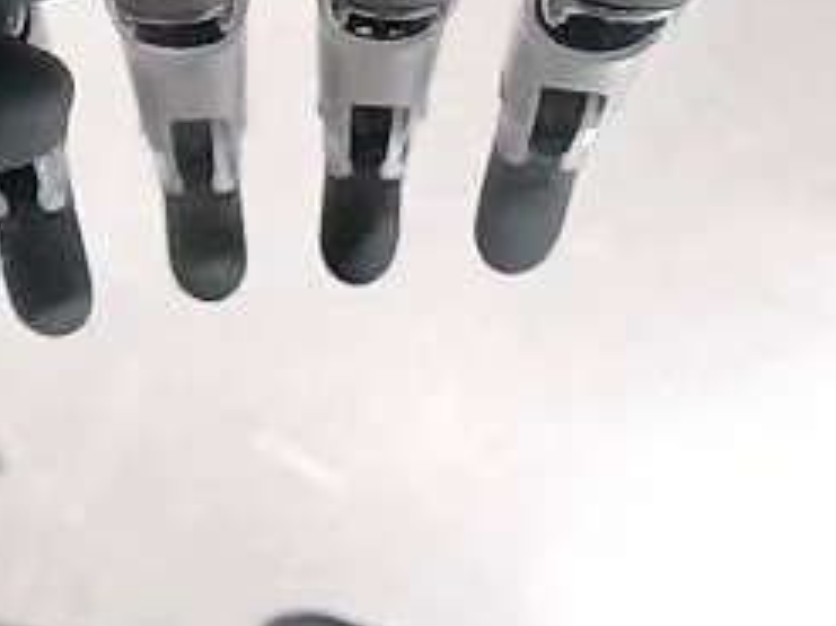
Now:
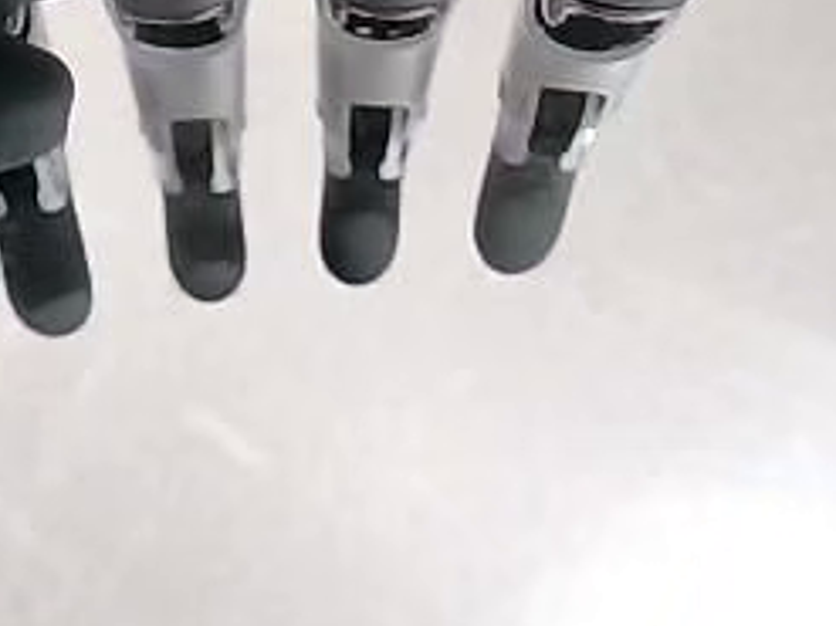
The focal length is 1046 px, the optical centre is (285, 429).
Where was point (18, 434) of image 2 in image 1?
[60, 422]
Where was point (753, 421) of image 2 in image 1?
[785, 361]
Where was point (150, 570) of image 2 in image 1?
[198, 545]
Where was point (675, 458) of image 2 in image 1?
[709, 403]
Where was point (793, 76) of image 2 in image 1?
[809, 9]
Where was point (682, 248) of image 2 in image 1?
[705, 193]
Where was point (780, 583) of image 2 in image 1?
[820, 520]
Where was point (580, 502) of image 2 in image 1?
[617, 452]
